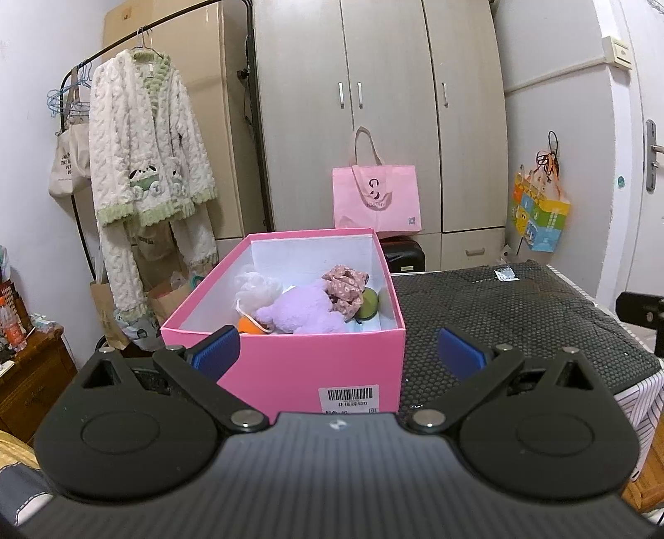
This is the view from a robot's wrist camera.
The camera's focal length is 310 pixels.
Point to a purple plush toy. (303, 311)
I'd like the distance from the camera to the black mat near (511, 315). Round it. Spell it out. Thirty-nine centimetres.
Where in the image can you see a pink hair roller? No pink hair roller in this image.
What's the distance to the pink box near (291, 369) from the camera position? Round it. Spell it out. Twenty-three centimetres.
